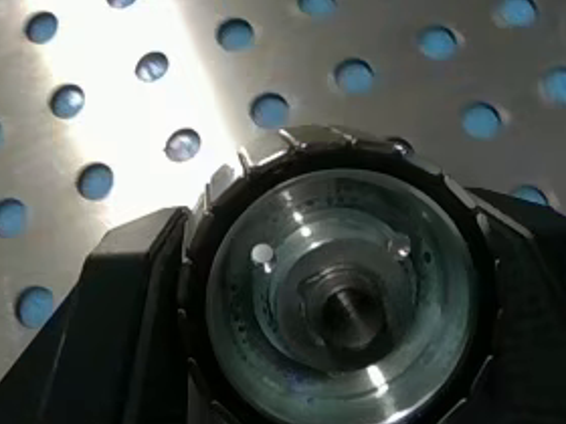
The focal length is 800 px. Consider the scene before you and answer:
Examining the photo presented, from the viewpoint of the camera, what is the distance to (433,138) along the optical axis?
5.02 inches

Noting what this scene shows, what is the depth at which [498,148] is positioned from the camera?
0.415ft

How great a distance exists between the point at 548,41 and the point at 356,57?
3.2 centimetres

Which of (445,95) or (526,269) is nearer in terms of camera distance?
(526,269)

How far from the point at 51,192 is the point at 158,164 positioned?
18 millimetres

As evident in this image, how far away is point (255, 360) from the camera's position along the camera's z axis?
0.10 m

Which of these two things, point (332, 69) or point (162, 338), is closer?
point (162, 338)

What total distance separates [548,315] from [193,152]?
67mm

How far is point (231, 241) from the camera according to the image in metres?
0.10

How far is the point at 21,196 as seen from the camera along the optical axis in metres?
0.13

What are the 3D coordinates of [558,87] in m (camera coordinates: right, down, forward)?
(0.045, -0.020, 0.129)

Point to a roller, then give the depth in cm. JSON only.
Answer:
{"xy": [342, 301], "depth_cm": 9.5}

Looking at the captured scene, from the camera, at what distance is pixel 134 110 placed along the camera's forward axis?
0.428 feet

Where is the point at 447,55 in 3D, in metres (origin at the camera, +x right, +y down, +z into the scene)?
(0.027, -0.026, 0.132)

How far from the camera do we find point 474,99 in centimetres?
12.9

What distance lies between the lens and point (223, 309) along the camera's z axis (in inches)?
3.86

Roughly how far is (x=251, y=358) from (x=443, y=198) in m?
0.03
